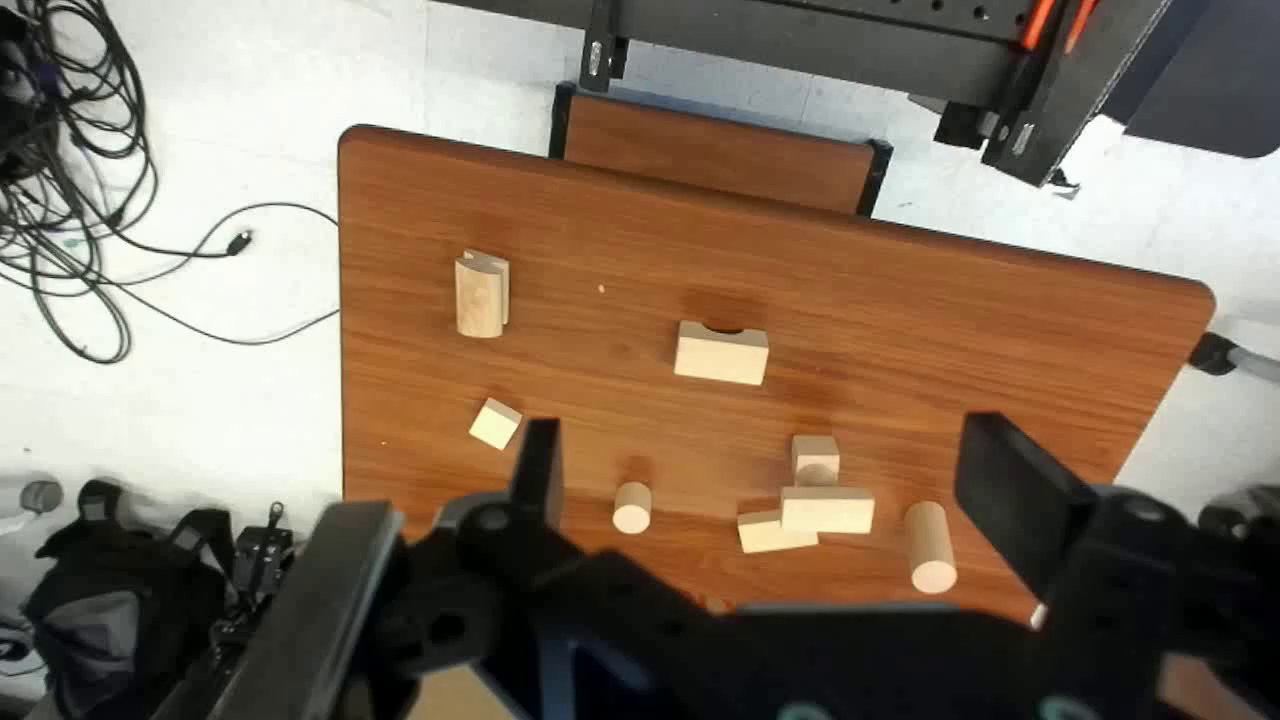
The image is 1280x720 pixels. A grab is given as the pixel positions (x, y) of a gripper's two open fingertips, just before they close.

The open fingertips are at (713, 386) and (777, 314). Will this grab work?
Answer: Yes

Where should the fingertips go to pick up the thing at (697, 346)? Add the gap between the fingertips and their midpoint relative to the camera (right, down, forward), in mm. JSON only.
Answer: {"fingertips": [[673, 320], [772, 361]], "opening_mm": 79, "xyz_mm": [59, -15, 527]}

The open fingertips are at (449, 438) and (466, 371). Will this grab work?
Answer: No

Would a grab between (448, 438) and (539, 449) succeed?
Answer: No

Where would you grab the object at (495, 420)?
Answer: [[466, 407], [528, 430]]

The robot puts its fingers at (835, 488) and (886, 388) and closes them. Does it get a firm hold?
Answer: No

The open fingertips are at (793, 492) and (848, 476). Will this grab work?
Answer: No

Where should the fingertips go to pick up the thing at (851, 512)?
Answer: [[768, 500], [878, 473]]

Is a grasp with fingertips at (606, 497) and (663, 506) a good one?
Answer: Yes

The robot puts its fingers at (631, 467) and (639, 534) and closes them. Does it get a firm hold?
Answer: Yes

